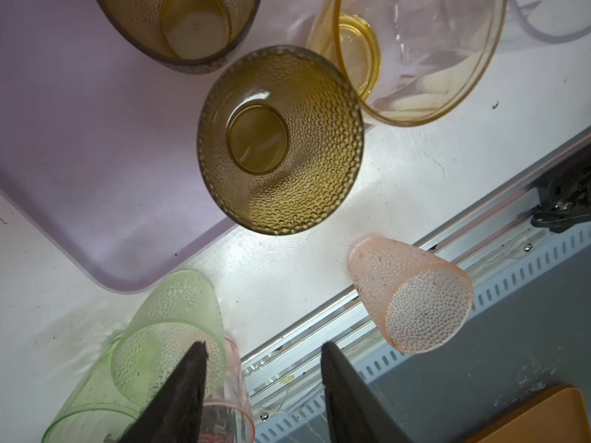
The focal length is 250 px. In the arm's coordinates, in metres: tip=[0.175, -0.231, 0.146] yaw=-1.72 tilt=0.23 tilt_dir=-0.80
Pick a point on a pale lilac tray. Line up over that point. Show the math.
Pale lilac tray: at (70, 119)
Spot straight below the gripper: (238, 232)
Gap right in the picture ≈ -0.119 m
Gap up in the picture ≈ 0.089 m
Picture right, in the arm's axes = (cos(yaw), sin(yaw)) = (cos(-1.72), sin(-1.72)) = (-0.149, -0.989)
Picture up, in the arm's axes = (-sin(yaw), cos(yaw)) = (0.989, -0.149)
Move = gap right * picture right + gap up * picture up = -0.119 * (-0.149, -0.989) + 0.089 * (0.989, -0.149) = (0.106, 0.104) m
New position = tip + move = (0.175, -0.231) + (0.106, 0.104) = (0.281, -0.127) m
Length of the move = sqrt(0.106^2 + 0.104^2) = 0.148 m
Lined up already (within 0.02 m)? 0.148 >= 0.02, so no
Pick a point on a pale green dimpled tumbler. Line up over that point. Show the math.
Pale green dimpled tumbler: at (176, 319)
Spot straight below the gripper: (238, 232)
Gap right in the picture ≈ -0.044 m
Gap up in the picture ≈ -0.025 m
Picture right, in the arm's axes = (cos(yaw), sin(yaw)) = (cos(-1.72), sin(-1.72)) = (-0.149, -0.989)
Picture up, in the arm's axes = (-sin(yaw), cos(yaw)) = (0.989, -0.149)
Move = gap right * picture right + gap up * picture up = -0.044 * (-0.149, -0.989) + (-0.025) * (0.989, -0.149) = (-0.018, 0.047) m
New position = tip + move = (0.175, -0.231) + (-0.018, 0.047) = (0.157, -0.184) m
Length of the move = sqrt((-0.018)^2 + 0.047^2) = 0.050 m
Lined up already (within 0.02 m)? 0.050 >= 0.02, so no
